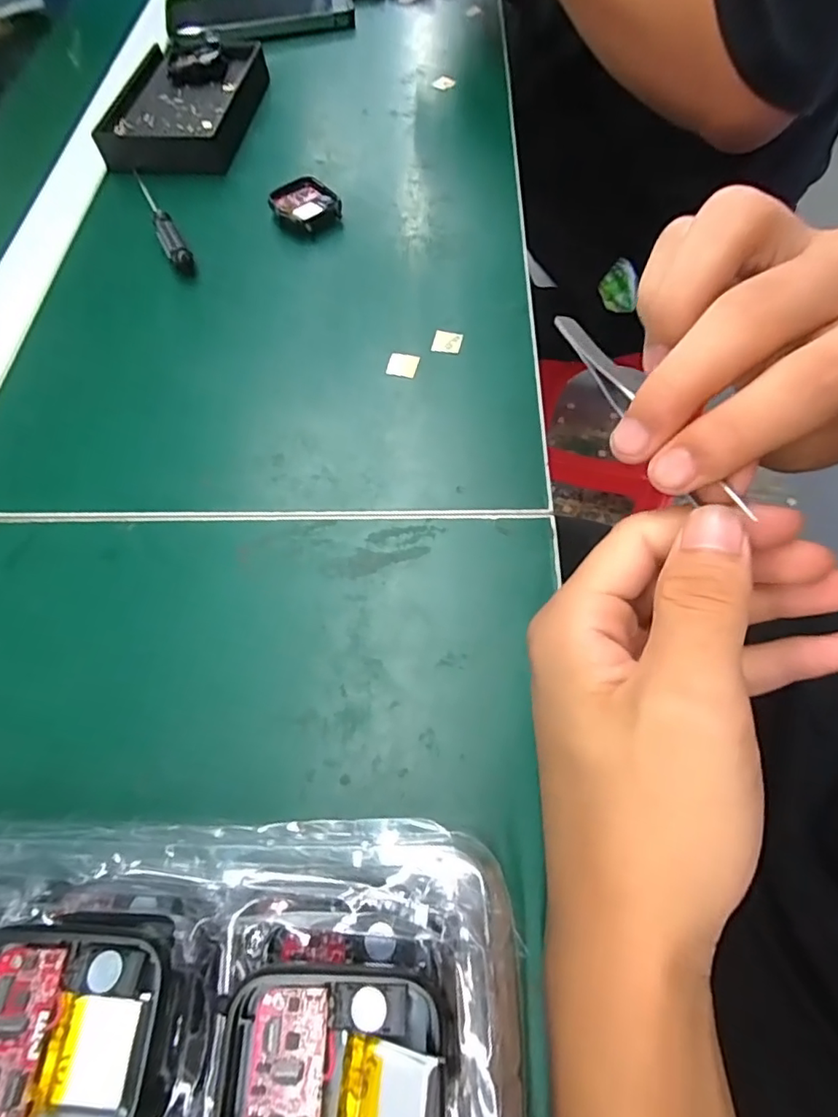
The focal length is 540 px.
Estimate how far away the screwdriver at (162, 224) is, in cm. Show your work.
Opposite edges: (134, 176), (195, 276)
Physical size parallel to the image plane ≈ 7.7 cm
Apparent size = √((195 - 134)² + (276 - 176)²) = 117 px
Depth = focal length · physical size / apparent size = 540 · 7.7 / 117 = 35.5 cm
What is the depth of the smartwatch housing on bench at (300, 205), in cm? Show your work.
Opposite edges: (268, 205), (342, 205)
Physical size parallel to the image plane ≈ 4.8 cm
Apparent size = 342 - 268 = 74 px
Depth = focal length · physical size / apparent size = 540 · 4.8 / 74 = 35.0 cm
